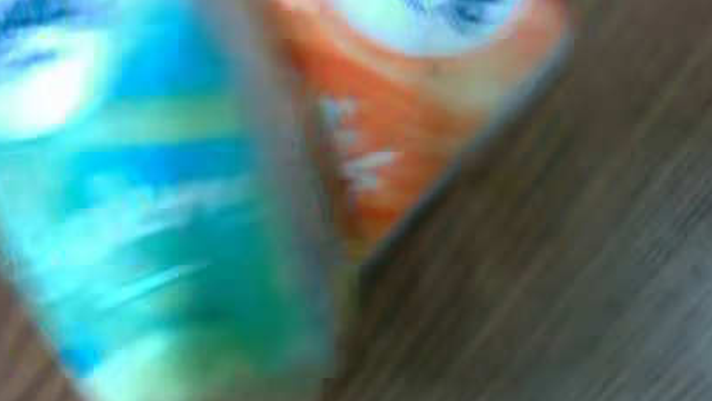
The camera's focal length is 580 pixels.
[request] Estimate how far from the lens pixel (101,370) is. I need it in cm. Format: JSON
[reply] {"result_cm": 9}
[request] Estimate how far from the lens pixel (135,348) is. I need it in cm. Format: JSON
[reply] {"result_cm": 9}
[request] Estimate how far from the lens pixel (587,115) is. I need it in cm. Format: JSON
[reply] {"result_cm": 12}
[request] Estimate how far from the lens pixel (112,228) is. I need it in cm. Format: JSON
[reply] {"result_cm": 9}
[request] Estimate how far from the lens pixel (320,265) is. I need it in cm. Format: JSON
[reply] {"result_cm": 9}
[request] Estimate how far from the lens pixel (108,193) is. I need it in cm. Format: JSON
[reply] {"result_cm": 9}
